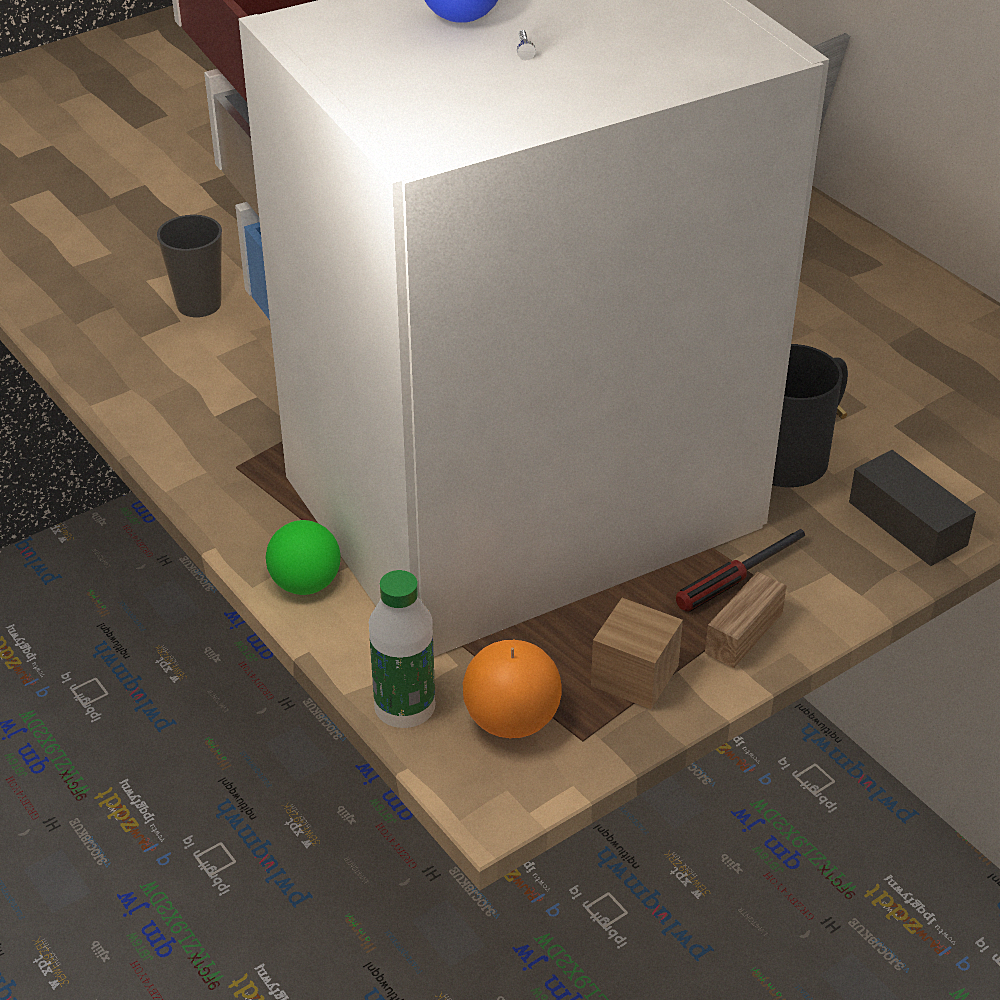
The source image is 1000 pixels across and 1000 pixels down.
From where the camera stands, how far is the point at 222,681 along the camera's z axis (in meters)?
2.629

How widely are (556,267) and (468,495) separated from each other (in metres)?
0.212

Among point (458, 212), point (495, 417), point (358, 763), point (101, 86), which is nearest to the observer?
point (458, 212)

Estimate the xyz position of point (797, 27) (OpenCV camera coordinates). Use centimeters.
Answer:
(33.8, -53.7, 205.6)

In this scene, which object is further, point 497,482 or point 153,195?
point 153,195

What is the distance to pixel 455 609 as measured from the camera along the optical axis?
154.6cm

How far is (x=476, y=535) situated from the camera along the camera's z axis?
1.502m

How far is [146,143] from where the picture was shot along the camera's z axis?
2.214 metres

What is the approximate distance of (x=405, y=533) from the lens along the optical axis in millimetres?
1471

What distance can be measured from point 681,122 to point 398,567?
440mm

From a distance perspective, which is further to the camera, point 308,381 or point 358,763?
point 358,763

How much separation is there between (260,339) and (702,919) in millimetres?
965

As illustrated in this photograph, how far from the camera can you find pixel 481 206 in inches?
50.89

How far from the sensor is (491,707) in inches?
57.33

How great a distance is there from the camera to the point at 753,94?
1357 mm

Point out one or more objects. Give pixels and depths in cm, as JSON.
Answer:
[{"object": "cube", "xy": [636, 653], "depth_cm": 149.5}, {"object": "screwdriver", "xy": [728, 575], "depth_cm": 161.8}]

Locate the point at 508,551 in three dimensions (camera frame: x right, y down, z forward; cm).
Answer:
(0.7, 4.4, 153.4)

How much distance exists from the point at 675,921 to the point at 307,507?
90.4cm
